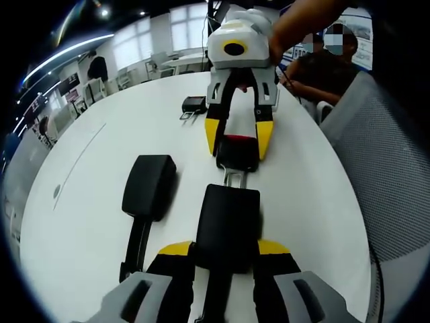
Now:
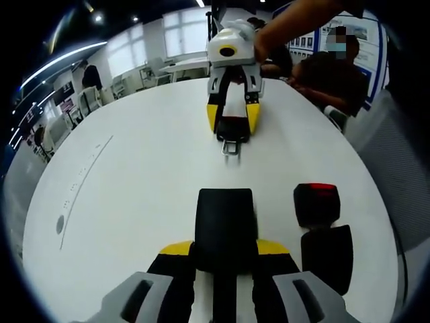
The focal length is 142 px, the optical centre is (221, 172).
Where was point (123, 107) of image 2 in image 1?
[120, 98]
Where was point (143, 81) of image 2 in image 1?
[148, 73]
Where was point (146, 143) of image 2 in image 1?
[128, 127]
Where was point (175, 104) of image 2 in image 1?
[160, 96]
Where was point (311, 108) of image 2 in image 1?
[287, 97]
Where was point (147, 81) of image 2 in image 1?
[152, 74]
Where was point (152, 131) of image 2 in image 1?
[135, 118]
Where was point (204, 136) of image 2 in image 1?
[170, 120]
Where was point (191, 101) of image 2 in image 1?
[173, 93]
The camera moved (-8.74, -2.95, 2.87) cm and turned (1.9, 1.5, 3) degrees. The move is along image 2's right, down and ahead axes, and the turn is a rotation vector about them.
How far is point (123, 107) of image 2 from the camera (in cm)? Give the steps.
Match in image 1: (120, 98)
Lens distortion: too large to triangulate
Estimated depth ≈ 43.2 cm
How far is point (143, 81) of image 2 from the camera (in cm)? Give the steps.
Match in image 1: (148, 73)
Lens distortion: too large to triangulate
Estimated depth ≈ 248.1 cm
